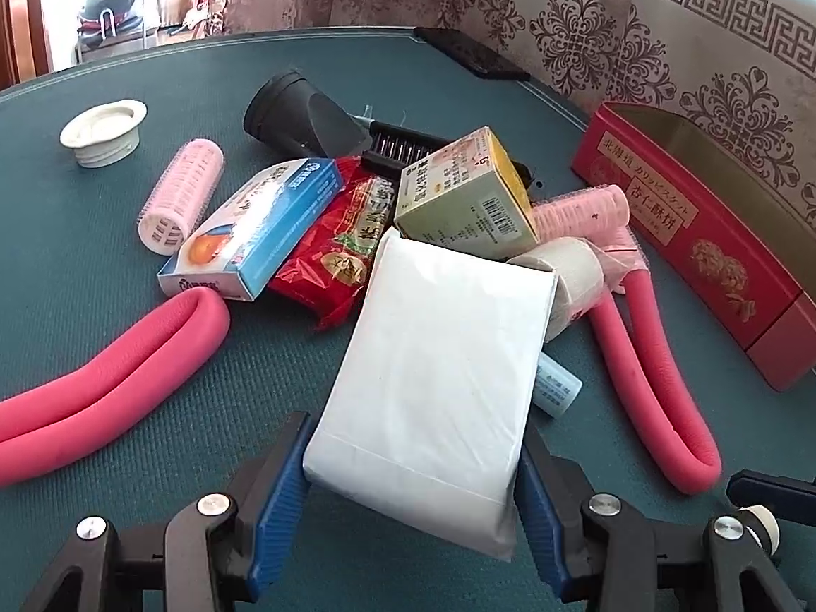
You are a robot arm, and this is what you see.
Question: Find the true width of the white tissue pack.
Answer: 4.9 cm.

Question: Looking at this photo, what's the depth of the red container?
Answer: 20.7 cm.

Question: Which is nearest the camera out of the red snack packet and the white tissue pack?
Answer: The white tissue pack.

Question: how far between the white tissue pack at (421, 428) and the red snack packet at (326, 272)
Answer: 8.8 cm.

